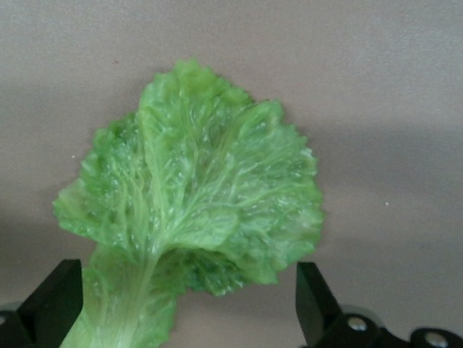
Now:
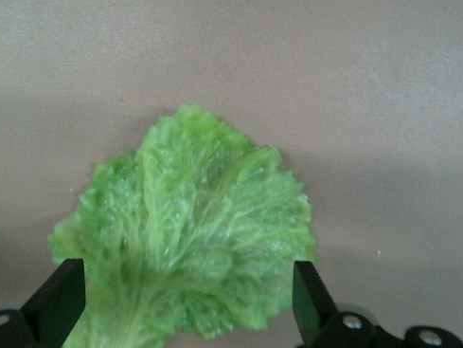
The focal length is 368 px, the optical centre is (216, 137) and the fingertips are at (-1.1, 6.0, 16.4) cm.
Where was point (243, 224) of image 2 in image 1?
[248, 181]
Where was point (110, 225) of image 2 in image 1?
[114, 189]
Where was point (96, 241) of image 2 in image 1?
[101, 205]
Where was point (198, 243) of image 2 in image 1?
[202, 202]
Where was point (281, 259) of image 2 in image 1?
[287, 214]
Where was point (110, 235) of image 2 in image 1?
[115, 199]
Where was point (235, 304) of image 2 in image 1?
[243, 261]
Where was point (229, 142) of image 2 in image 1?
[229, 99]
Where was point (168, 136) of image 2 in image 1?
[164, 93]
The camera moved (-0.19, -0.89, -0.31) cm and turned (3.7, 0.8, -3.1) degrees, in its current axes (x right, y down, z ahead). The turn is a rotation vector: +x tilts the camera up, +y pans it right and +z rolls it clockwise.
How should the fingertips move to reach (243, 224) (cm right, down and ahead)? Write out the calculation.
Same point in image 1: (248, 181)
Lens distortion: small
Without the rotation = (248, 181) rotated by (-3.7, -0.8, 3.1) degrees = (240, 207)
Disparity in y = 207 − 224 = -17 px
Pixels from centre = 207 − 137 = 70 px
Depth = (focal length × move down − pixels from centre × move ahead) ÷ disparity = (368 × (-0.89) − 70 × (-0.31)) ÷ (-17) = (-327.52 − (-21.7)) ÷ (-17) = -305.82 ÷ (-17) = 18.0 cm
Right of the camera = (x − centre x) × depth ÷ focal length = (243 − 216) × 18.0 ÷ 368 = 1.3 cm
Down from the camera = (y − centre y) × depth ÷ focal length = (224 − 137) × 18.0 ÷ 368 = 4.3 cm
From the fingertips = (right, down, depth) − fingertips = (1.3, 4.3, 18.0) − (-1.1, 6.0, 16.4) = (2.4, -1.7, 1.6) cm
Would closing now pinch that exact spot? no
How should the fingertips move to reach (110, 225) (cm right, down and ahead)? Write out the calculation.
Same point in image 1: (114, 189)
Lens distortion: small
Without the rotation = (114, 189) rotated by (-3.7, -0.8, 3.1) degrees = (104, 208)
Disparity in y = 208 − 225 = -17 px
Pixels from centre = 208 − 137 = 71 px
Depth = (focal length × move down − pixels from centre × move ahead) ÷ disparity = (368 × (-0.89) − 71 × (-0.31)) ÷ (-17) = (-327.52 − (-22.01)) ÷ (-17) = -305.51 ÷ (-17) = 18.0 cm
Right of the camera = (x − centre x) × depth ÷ focal length = (110 − 216) × 18.0 ÷ 368 = -5.2 cm
Down from the camera = (y − centre y) × depth ÷ focal length = (225 − 137) × 18.0 ÷ 368 = 4.3 cm
From the fingertips = (right, down, depth) − fingertips = (-5.2, 4.3, 18.0) − (-1.1, 6.0, 16.4) = (-4.1, -1.7, 1.6) cm
Would closing now pinch that exact spot? no
